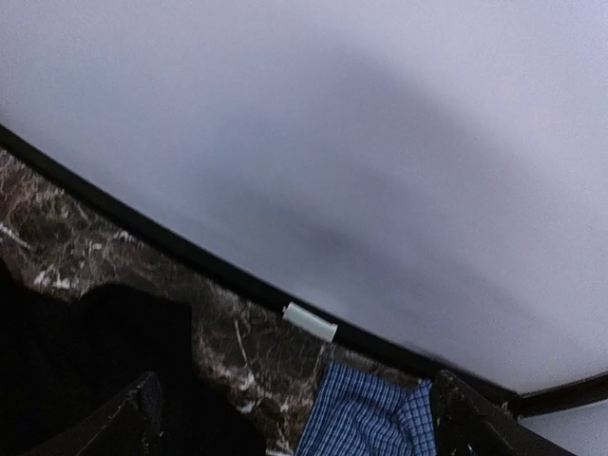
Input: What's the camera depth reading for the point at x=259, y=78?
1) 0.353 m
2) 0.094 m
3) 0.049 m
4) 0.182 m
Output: 4) 0.182 m
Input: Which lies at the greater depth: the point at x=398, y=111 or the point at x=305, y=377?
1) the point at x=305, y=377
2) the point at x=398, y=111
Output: 1) the point at x=305, y=377
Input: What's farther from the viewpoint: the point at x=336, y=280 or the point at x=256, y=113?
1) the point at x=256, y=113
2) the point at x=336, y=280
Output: 2) the point at x=336, y=280
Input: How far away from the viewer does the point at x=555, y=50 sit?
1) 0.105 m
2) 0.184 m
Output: 1) 0.105 m
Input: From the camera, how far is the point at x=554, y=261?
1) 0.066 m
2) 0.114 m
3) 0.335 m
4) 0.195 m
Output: 4) 0.195 m
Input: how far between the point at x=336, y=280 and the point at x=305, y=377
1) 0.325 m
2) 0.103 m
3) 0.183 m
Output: 2) 0.103 m
